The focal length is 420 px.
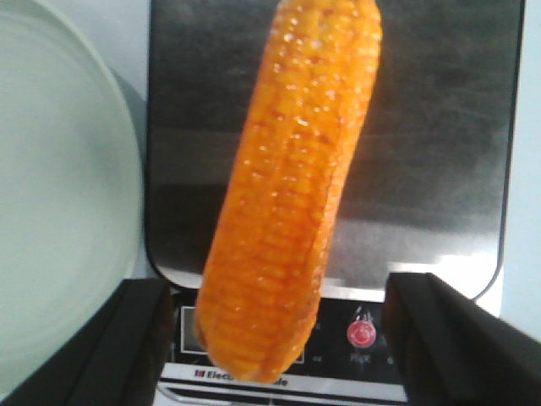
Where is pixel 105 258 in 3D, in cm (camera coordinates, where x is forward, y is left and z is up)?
(20.2, 7.9, -3.1)

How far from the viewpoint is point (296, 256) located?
123mm

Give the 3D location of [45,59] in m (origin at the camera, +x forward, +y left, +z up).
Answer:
(0.201, 0.107, 0.064)

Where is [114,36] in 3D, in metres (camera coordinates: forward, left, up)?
(0.203, 0.074, 0.076)

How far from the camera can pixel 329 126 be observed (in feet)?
0.401

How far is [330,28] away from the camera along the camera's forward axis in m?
0.121

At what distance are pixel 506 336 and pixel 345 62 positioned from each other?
0.081m

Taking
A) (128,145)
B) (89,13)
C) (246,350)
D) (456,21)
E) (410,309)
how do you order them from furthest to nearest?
(89,13), (128,145), (456,21), (246,350), (410,309)

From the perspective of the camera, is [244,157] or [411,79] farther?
[411,79]

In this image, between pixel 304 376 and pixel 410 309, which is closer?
pixel 410 309

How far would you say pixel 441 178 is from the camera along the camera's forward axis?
6.09 inches

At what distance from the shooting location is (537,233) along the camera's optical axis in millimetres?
188

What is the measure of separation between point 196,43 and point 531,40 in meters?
0.144

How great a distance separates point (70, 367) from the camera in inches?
2.93

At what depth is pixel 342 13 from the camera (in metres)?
0.121

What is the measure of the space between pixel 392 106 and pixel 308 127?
0.049 meters

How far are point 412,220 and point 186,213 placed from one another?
0.287 feet

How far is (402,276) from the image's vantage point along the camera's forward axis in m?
0.110

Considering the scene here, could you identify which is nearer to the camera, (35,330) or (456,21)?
(456,21)

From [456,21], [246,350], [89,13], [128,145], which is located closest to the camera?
[246,350]

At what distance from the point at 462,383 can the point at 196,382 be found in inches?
5.50

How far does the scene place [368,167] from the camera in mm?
157

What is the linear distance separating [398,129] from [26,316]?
0.199 m
